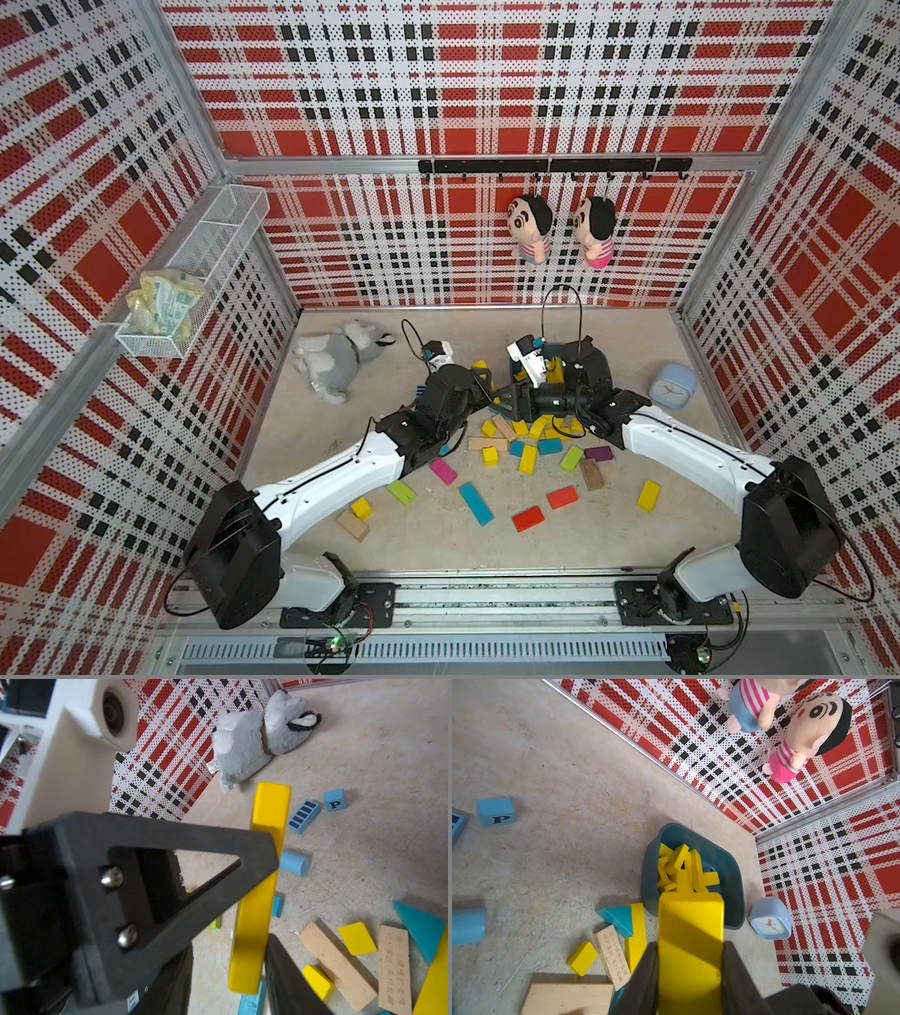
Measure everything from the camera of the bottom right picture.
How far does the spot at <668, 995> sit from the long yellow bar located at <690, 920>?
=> 31 mm
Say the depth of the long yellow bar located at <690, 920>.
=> 83 mm
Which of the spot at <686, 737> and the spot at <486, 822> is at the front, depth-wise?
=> the spot at <486, 822>
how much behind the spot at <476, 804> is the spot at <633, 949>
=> 66 mm
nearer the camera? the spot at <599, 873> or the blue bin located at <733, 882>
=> the spot at <599, 873>
